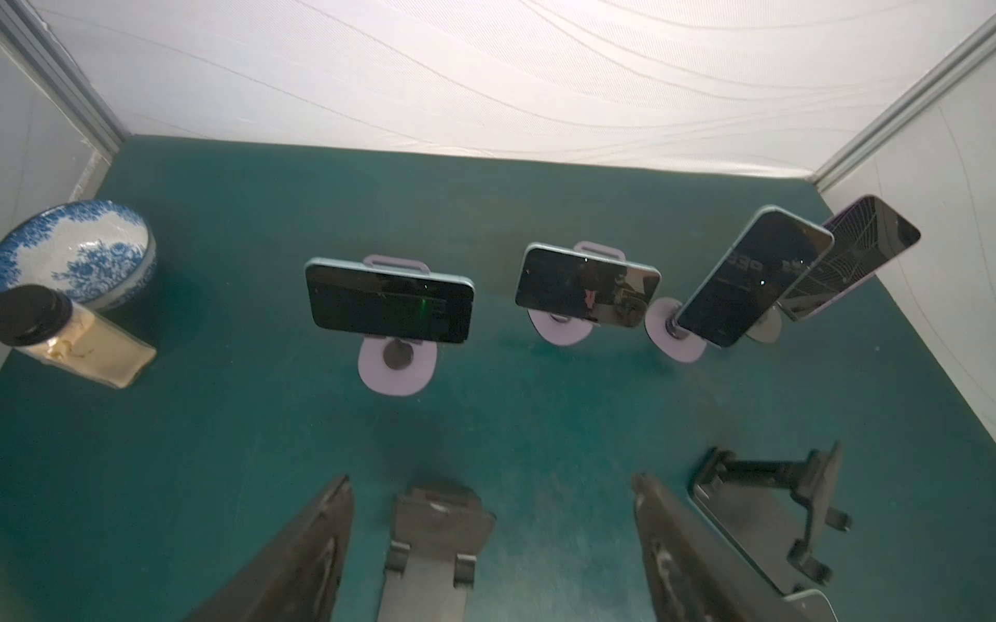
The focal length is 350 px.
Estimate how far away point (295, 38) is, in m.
0.42
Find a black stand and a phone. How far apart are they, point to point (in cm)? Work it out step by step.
Black stand: pixel (745, 510), depth ≈ 36.5 cm
Phone: pixel (779, 247), depth ≈ 33.7 cm
Difference across the image ≈ 25.4 cm
Depth difference = 36.5 − 33.7 = 2.8 cm
Straight-line distance = √(difference across the image² + depth difference²) = √(25.4² + 2.8²) = 25.6 cm
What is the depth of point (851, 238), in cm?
40.9
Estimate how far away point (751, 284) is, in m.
0.36
